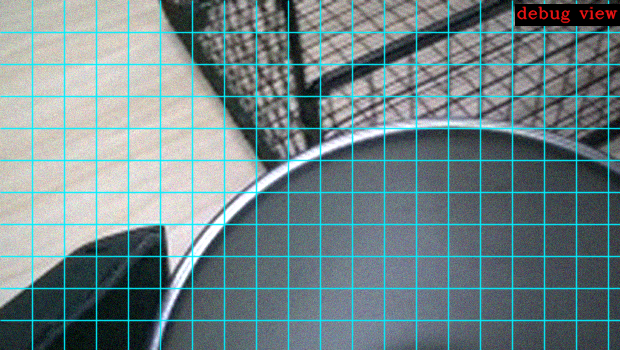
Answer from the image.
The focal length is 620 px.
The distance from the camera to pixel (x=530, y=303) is 92 millimeters.
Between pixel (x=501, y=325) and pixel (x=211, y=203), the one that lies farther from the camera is pixel (x=211, y=203).
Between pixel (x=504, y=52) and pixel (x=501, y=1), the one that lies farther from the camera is pixel (x=504, y=52).
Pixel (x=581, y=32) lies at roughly 308 millimeters from the camera.
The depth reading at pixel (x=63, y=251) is 270 millimeters.
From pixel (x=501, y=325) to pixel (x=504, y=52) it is 234 millimeters.
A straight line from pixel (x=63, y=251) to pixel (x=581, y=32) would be 266 millimeters long.
